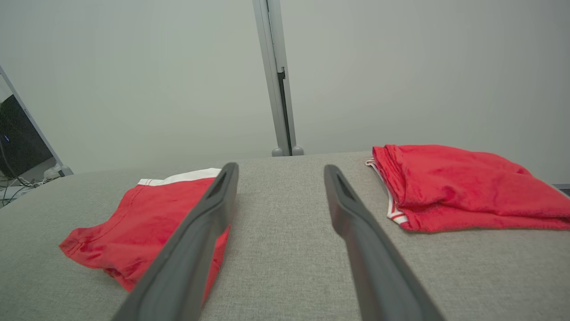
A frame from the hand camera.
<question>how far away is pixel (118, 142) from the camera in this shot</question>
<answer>About 85.2 cm from the camera.</answer>
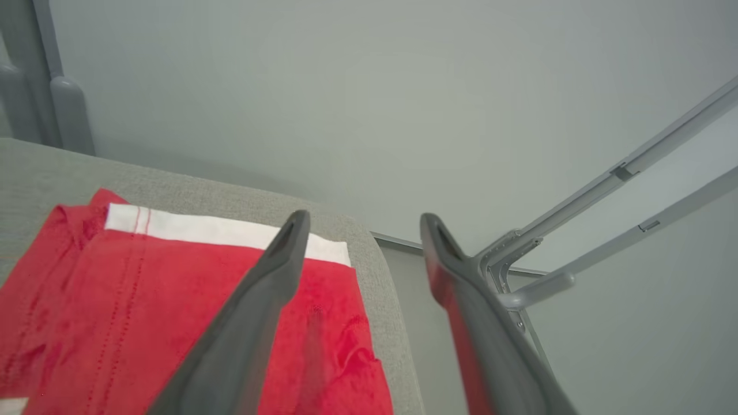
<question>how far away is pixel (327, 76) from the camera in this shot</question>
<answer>About 44.5 cm from the camera.</answer>
